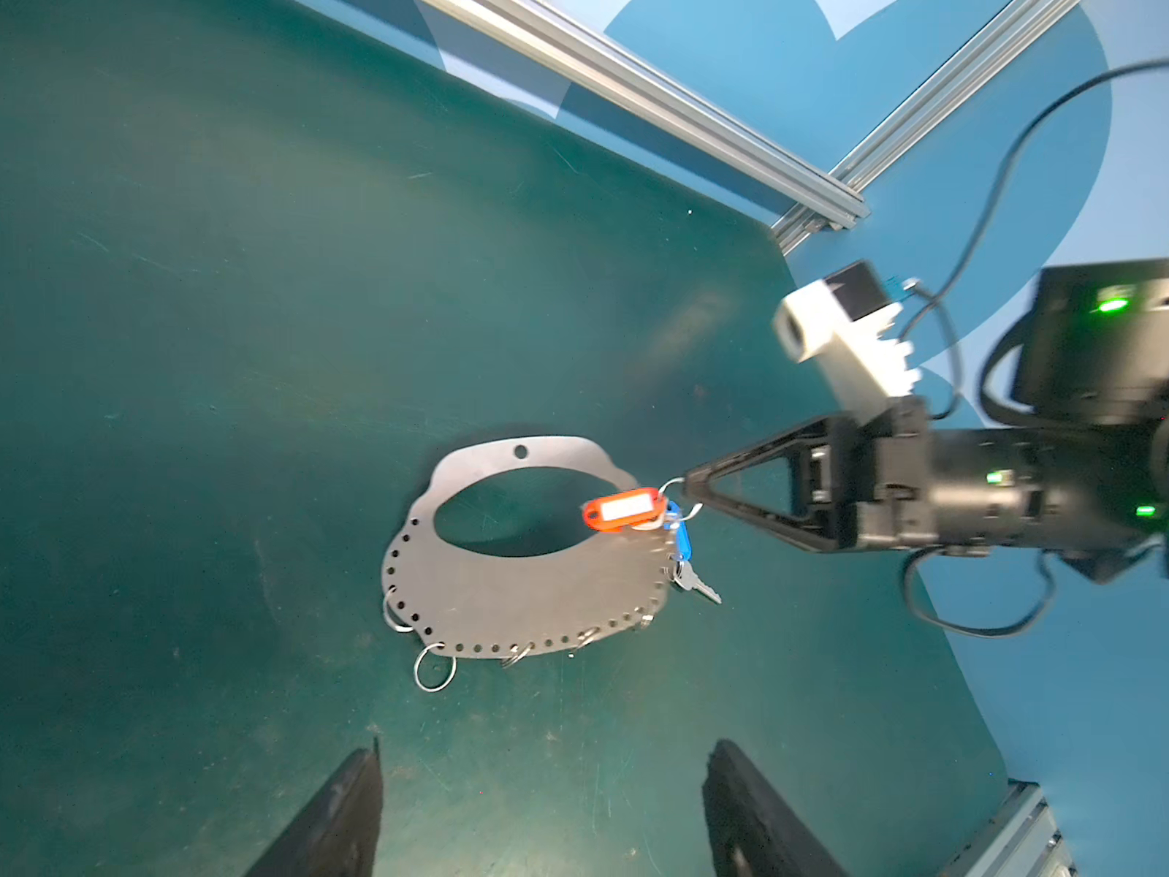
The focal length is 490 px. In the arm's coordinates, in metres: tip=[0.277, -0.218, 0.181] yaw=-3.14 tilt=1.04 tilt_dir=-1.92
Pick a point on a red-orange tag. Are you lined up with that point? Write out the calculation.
Red-orange tag: pixel (623, 509)
Going straight down, the gripper lands at: (349, 767)
Offset right in the picture ≈ 0.131 m
Offset up in the picture ≈ 0.130 m
Picture right, in the arm's axes = (cos(yaw), sin(yaw)) = (cos(-3.14), sin(-3.14)) = (-1.000, -0.002)
Picture up, in the arm's axes = (-sin(yaw), cos(yaw)) = (0.002, -1.000)
Move = offset right * picture right + offset up * picture up = 0.131 * (-1.000, -0.002) + 0.130 * (0.002, -1.000) = (-0.131, -0.130) m
Target = tip + move = (0.277, -0.218) + (-0.131, -0.130) = (0.146, -0.348) m
Length of the move = sqrt((-0.131)^2 + (-0.130)^2) = 0.185 m
Lined up (within 0.02 m)? 0.185 >= 0.02, so no
